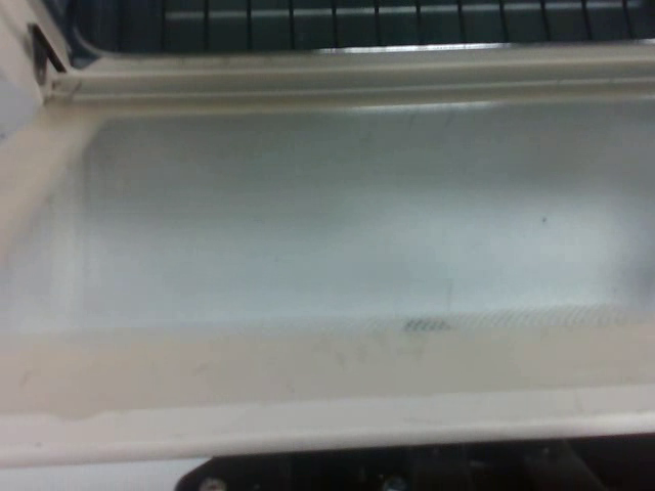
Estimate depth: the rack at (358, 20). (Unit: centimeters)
37.3cm or so.

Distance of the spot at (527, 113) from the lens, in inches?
Its depth is about 14.2in.

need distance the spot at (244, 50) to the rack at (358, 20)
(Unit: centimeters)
Estimated: 7.1cm.

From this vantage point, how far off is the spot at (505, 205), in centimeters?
Its depth is about 34.3cm.

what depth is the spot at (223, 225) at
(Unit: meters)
0.336m, roughly.

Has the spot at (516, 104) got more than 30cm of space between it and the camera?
Yes

